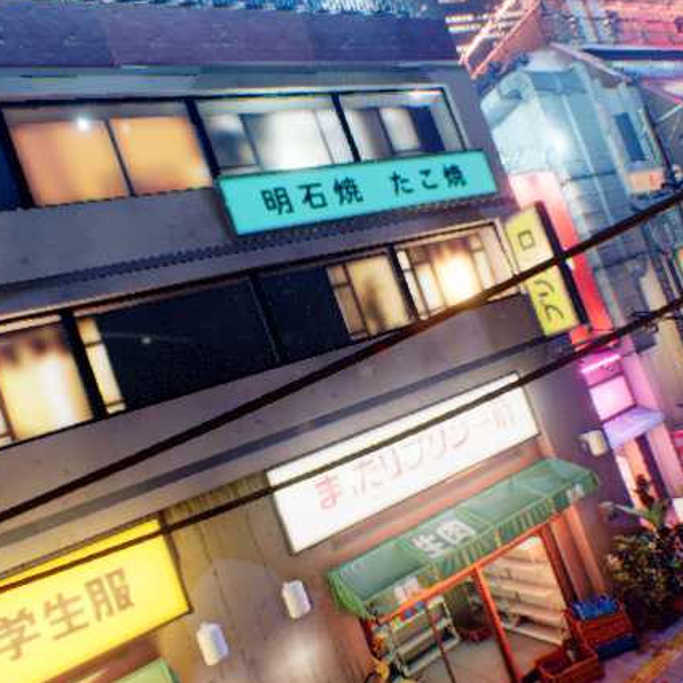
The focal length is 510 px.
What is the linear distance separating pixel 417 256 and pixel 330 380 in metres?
3.65

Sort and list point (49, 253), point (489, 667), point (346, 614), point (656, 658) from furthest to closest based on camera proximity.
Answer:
point (489, 667)
point (656, 658)
point (346, 614)
point (49, 253)

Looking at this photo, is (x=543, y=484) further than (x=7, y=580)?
Yes

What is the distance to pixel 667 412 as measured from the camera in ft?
47.5

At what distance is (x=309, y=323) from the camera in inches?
360

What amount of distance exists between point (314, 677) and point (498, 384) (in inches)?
237

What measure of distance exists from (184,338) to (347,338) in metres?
2.88

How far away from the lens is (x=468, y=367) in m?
9.53

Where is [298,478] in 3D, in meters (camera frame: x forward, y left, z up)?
(2.48, 0.21, -0.68)

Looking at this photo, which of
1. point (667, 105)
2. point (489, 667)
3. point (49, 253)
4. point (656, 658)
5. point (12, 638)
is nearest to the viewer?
point (12, 638)

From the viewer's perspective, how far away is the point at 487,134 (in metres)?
11.4

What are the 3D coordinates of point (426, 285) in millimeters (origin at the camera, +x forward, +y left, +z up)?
(10437, -1707, 1071)

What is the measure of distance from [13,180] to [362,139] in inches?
244

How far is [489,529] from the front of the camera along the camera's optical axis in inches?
311

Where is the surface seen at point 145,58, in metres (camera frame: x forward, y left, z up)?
(8.44, 3.02, 4.30)

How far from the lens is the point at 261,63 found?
30.7ft

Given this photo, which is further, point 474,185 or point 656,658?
point 474,185

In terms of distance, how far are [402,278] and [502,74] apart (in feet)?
59.7

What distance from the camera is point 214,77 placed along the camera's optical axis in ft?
29.3

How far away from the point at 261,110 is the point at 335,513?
23.7 feet

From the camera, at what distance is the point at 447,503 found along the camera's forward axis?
29.1 feet

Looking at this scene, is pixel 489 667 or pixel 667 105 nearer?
pixel 489 667

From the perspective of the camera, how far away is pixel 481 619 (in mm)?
11350
